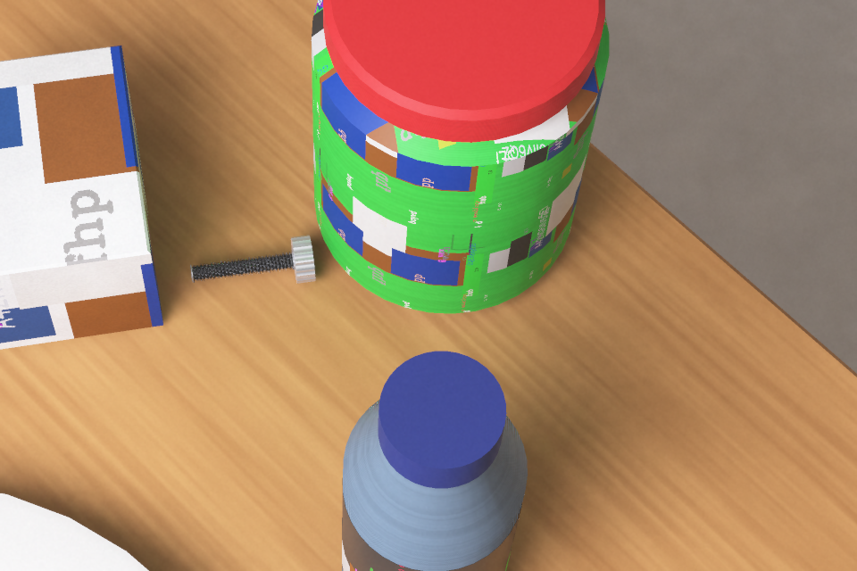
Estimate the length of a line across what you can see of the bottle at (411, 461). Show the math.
Actual size ≈ 4.6 cm
Edge pixels: (343, 461), (526, 461)
Size in the image = 526 - 343 = 183 px
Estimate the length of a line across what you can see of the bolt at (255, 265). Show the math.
Actual size ≈ 3.7 cm
Edge pixels: (191, 274), (312, 258)
Size in the image = √((312 - 191)² + (274 - 258)²) = 122 px
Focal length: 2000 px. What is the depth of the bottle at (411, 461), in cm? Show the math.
Distance from the camera = focal length · actual size / size in the image = 2000 · 4.6 / 183 = 50.3 cm
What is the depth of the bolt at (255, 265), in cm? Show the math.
Distance from the camera = focal length · actual size / size in the image = 2000 · 3.7 / 122 = 60.7 cm
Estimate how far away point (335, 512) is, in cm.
58.9
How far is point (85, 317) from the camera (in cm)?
59.8
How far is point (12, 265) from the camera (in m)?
0.565
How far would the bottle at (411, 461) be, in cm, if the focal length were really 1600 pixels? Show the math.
Distance from the camera = focal length · actual size / size in the image = 1600 · 4.6 / 183 = 40.2 cm
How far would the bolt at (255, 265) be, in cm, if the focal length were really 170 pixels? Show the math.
Distance from the camera = focal length · actual size / size in the image = 170 · 3.7 / 122 = 5.2 cm
